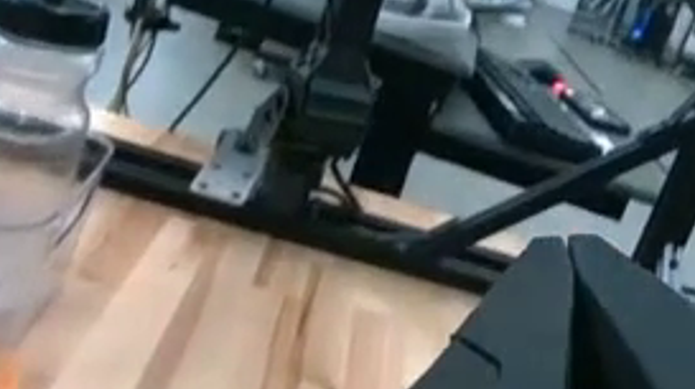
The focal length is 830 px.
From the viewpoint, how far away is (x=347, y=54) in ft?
2.397

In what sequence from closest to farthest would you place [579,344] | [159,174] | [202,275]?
[579,344]
[202,275]
[159,174]

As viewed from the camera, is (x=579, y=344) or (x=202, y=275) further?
(x=202, y=275)

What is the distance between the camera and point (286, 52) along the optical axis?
1.127m

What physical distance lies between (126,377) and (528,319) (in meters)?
0.519

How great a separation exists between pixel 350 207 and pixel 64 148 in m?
0.355

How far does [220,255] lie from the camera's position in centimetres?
73.5

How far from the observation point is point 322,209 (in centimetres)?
82.7

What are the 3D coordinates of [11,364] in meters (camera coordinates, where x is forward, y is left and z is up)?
(0.443, 0.160, -0.082)

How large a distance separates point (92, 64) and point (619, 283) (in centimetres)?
48.9

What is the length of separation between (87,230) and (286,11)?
46.5 cm

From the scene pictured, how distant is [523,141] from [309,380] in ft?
1.934

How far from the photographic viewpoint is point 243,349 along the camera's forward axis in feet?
2.042

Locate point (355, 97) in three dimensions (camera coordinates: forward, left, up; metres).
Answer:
(0.741, -0.009, 0.087)

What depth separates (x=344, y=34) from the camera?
2.374 feet

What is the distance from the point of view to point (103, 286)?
2.131ft

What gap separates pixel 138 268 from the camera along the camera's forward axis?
2.244ft

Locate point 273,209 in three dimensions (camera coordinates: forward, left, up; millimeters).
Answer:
(796, 65, -13)

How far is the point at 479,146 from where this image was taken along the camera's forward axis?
1.105 meters

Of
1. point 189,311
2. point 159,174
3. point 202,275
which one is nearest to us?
point 189,311

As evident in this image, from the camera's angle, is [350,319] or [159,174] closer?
[350,319]

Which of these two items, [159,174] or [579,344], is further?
[159,174]

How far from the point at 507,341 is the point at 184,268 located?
646mm
